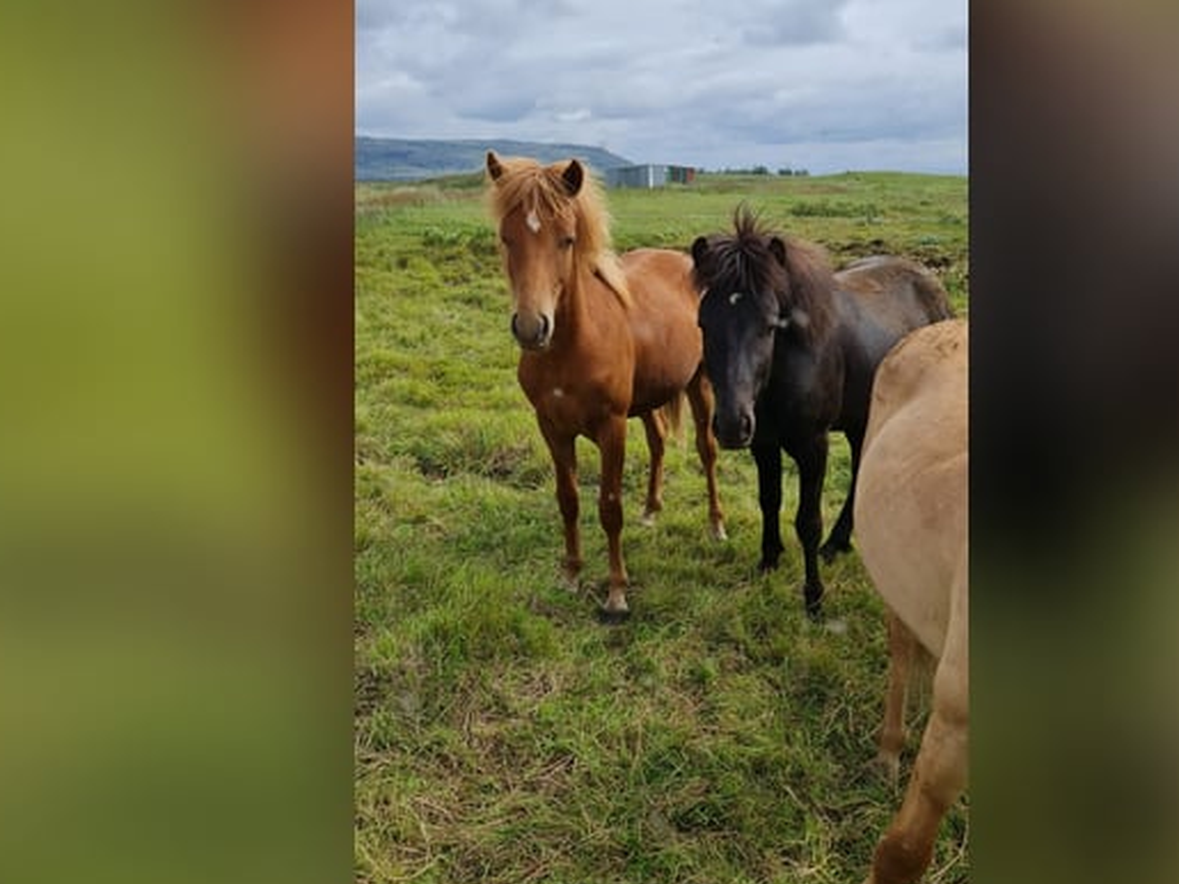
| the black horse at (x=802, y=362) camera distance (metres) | 3.27 |
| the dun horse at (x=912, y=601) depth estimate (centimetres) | 196 |
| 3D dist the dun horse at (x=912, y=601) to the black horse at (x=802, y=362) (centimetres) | 141 |
